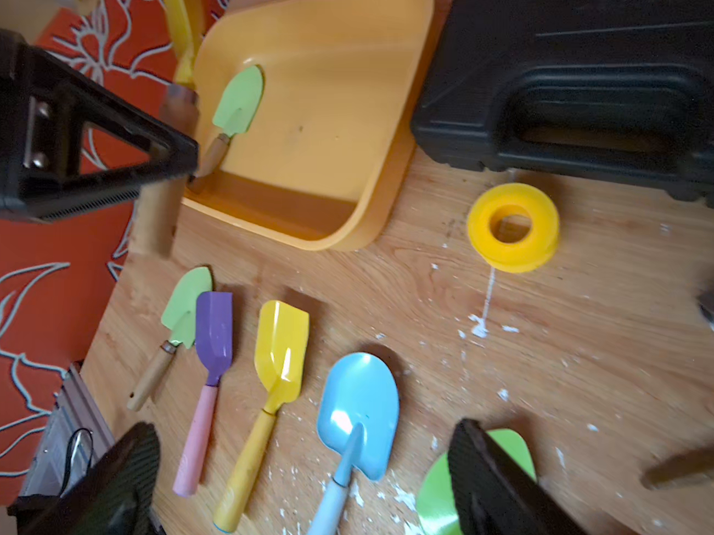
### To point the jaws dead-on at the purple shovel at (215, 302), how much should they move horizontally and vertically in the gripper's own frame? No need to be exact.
Left: 11 cm, down: 18 cm.

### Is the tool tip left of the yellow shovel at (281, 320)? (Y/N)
N.

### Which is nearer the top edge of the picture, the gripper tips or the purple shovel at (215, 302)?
The purple shovel at (215, 302).

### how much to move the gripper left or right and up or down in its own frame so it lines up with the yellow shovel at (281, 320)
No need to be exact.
Left: 3 cm, down: 16 cm.

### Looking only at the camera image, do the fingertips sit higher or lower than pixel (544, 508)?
Higher.

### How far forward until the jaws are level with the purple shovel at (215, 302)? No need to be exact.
Approx. 30 cm.

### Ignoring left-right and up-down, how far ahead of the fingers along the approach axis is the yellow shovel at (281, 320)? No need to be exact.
Approx. 24 cm.

